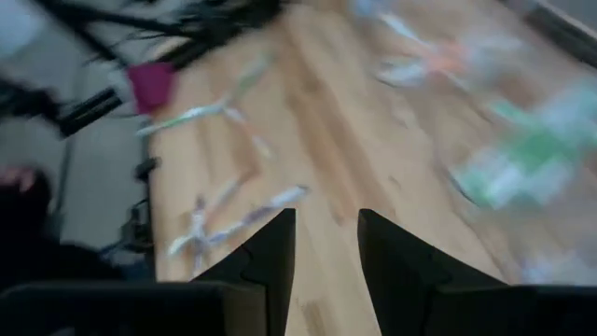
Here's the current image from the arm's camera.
[request] What's the range from the camera to the point at (454, 192)?
[reply] 40.2 cm
[request] What's nearer the camera in this picture, the point at (541, 66) or the point at (275, 222)?
[reply] The point at (275, 222)
[request] I need to know: is the point at (383, 275) over 4.5 cm from the camera? Yes or no?
[reply] Yes
[request] Estimate the real-world distance between the point at (281, 291) and the point at (357, 39).
[reply] 60.5 cm
